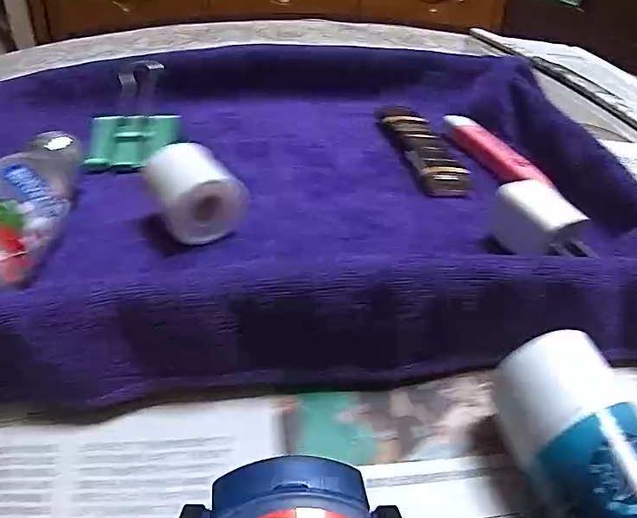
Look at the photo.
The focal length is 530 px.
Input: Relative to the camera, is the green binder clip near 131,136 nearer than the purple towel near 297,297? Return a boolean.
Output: False
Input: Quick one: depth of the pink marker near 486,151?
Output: ~26.1 cm
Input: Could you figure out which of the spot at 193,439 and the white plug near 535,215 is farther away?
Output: The white plug near 535,215
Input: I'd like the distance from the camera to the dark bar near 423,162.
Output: ~24.1 cm
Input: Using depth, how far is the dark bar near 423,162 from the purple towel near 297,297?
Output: ~13.0 cm
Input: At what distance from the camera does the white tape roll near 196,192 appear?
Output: ~18.5 cm
